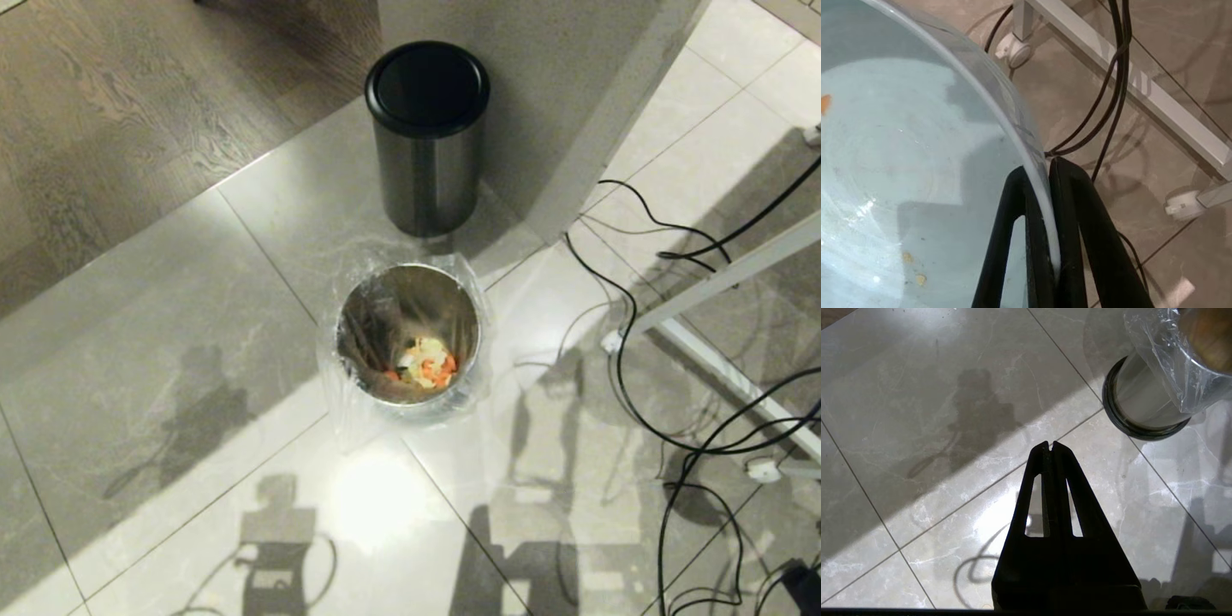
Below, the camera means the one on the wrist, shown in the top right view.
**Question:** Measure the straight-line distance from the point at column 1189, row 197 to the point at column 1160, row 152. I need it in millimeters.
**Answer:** 88 millimetres

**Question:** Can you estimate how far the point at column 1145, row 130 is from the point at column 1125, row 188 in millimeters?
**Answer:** 93 millimetres

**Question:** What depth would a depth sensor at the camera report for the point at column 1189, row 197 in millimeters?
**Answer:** 620 millimetres

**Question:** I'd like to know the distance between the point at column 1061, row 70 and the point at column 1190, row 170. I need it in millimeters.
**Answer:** 241 millimetres

